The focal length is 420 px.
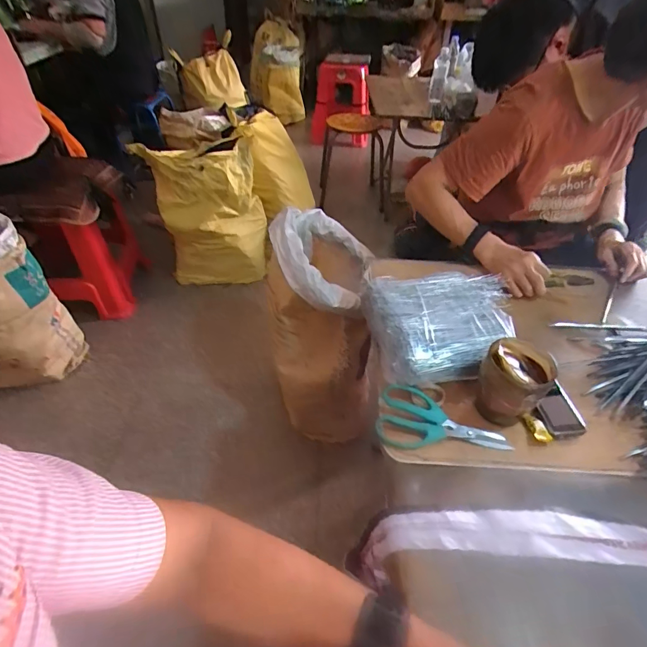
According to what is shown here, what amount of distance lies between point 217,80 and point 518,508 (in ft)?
6.188

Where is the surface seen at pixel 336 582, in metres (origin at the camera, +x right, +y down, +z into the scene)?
(0.010, 0.204, 0.330)

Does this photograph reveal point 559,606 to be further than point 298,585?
Yes

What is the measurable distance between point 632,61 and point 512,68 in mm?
514

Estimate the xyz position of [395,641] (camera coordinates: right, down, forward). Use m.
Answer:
(0.052, 0.231, 0.304)

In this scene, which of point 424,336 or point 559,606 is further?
point 424,336

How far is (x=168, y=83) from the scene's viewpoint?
1782mm

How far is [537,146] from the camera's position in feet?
2.770

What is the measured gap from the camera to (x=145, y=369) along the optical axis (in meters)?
1.514

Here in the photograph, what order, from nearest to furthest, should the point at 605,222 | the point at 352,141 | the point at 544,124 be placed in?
the point at 544,124 < the point at 605,222 < the point at 352,141

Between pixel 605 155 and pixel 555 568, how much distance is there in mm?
878

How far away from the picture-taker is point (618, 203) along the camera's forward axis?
100.7cm

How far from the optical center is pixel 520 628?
0.419 metres

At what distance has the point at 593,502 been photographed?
0.514 meters

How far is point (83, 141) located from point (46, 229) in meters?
0.710

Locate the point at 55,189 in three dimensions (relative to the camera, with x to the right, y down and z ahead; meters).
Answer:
(-0.785, -0.391, 1.224)

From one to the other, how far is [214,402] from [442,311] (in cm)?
98.1

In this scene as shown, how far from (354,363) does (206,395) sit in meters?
0.660

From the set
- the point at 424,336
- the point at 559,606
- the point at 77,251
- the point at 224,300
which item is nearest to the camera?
the point at 559,606

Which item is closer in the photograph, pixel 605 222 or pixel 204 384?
pixel 605 222

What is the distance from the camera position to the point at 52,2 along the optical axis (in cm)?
162.5

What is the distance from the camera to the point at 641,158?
4.237 feet

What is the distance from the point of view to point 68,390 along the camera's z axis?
4.314 feet
